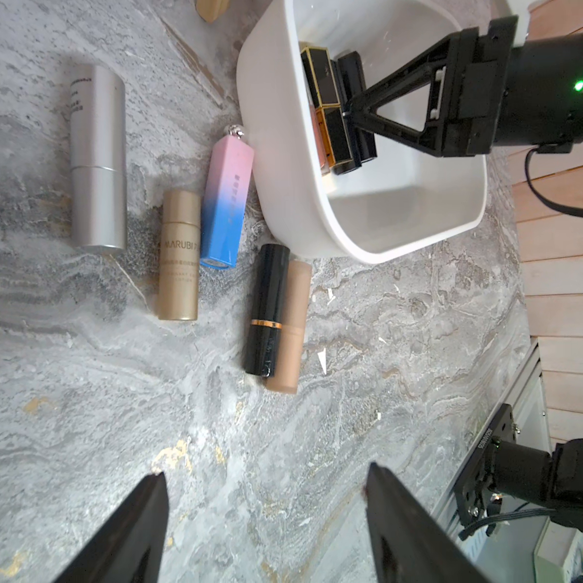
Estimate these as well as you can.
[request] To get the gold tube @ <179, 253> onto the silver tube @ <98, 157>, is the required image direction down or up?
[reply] Up.
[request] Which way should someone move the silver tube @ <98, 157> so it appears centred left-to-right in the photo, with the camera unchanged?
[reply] Right.
